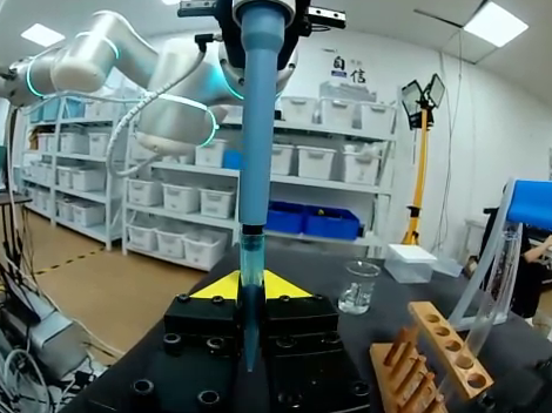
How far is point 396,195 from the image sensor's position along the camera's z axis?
7.392ft

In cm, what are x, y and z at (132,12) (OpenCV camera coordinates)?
(-158.3, -216.7, 178.5)

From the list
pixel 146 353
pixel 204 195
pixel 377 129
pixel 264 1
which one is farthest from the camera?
pixel 204 195

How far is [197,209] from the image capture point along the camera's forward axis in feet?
7.107

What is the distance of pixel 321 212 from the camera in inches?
81.59

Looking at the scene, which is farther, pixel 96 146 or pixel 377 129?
pixel 96 146

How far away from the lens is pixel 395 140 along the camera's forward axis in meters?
1.735

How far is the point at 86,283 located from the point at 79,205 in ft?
4.226

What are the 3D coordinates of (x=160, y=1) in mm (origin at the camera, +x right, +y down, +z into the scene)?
(-1156, -2104, 1693)

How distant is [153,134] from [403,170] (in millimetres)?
2406

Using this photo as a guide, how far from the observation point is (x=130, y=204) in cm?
203.4

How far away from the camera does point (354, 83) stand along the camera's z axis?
2200mm

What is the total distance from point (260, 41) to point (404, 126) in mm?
2560

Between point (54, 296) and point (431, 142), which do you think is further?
point (431, 142)

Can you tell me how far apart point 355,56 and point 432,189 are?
1.584 metres

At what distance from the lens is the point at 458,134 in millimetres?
2103

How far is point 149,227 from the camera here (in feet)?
7.013
